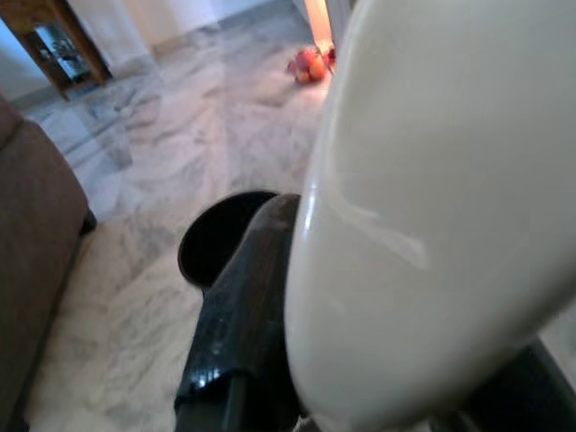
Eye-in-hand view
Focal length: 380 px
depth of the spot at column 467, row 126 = 6.1 centimeters
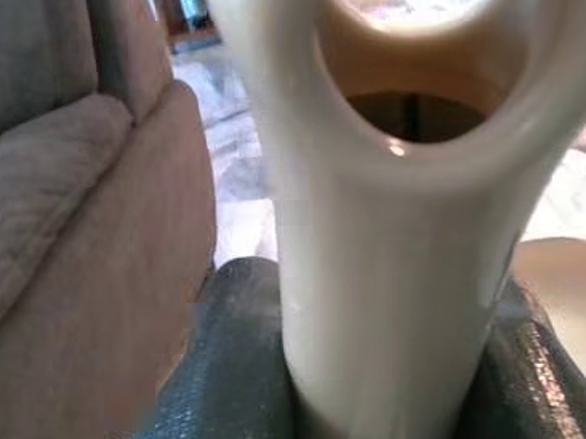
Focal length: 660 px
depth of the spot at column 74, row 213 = 83.9 centimeters
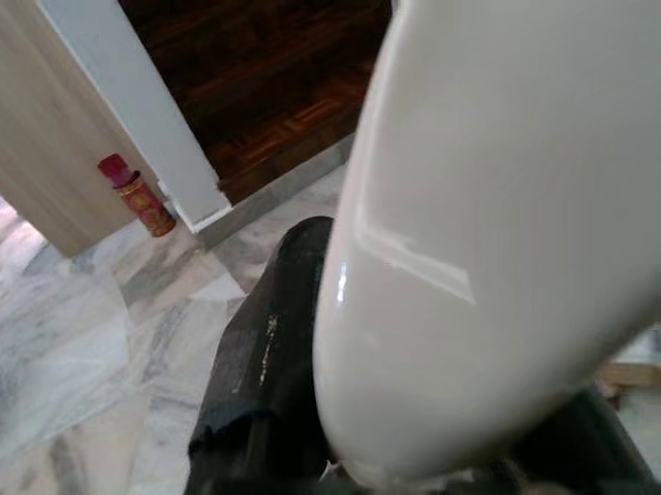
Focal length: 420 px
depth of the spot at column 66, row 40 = 90.7 centimeters
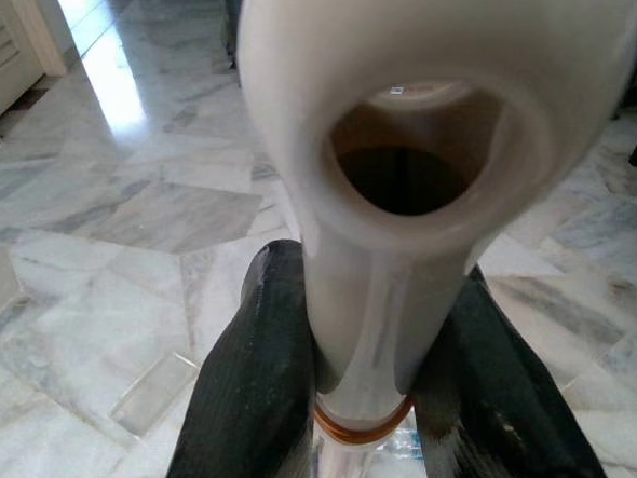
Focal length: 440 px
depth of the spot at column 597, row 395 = 84.6 centimeters
